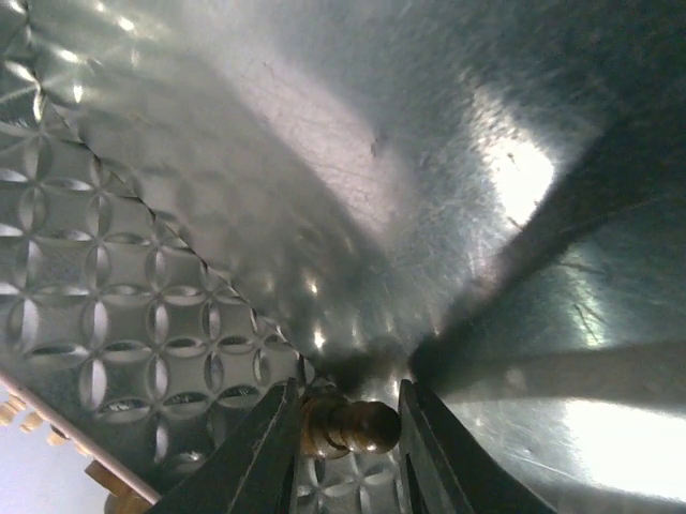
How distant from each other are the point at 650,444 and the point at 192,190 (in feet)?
0.338

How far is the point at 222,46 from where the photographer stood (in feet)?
0.215

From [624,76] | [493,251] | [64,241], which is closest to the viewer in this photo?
[624,76]

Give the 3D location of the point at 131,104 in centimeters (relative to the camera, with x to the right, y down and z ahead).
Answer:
(-4.4, -3.3, 8.9)

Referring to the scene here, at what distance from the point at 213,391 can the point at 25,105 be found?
0.248ft

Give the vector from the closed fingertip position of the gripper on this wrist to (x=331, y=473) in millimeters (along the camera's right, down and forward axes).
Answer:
(-4, 20, 7)

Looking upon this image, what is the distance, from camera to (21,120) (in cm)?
9.0

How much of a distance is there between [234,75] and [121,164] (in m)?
0.046

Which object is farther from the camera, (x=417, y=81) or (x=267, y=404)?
(x=267, y=404)

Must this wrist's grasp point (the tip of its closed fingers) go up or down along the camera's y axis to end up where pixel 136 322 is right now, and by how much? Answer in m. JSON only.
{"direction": "up", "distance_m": 0.019}

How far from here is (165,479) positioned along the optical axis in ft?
0.268

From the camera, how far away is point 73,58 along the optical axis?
0.292 ft

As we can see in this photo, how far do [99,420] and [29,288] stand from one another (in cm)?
2.9

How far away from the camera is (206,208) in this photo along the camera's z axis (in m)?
0.096

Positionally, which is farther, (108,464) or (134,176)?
(134,176)

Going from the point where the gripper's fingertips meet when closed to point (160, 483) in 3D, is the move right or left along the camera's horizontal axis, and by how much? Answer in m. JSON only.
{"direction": "left", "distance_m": 0.038}

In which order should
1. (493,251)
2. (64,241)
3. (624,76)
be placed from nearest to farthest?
(624,76)
(493,251)
(64,241)

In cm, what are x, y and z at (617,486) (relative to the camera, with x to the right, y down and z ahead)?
(5.7, 4.7, 8.5)

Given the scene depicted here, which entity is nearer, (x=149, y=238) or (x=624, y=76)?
(x=624, y=76)

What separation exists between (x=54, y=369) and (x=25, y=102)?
0.194 feet

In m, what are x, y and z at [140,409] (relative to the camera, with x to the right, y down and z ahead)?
(-0.040, 0.031, 0.084)

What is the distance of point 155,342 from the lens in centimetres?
9.1

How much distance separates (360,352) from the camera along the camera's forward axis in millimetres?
102

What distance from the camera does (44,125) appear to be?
0.305ft

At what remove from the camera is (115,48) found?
0.081m

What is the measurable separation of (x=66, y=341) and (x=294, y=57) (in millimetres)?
68

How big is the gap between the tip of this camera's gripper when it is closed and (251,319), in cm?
3.2
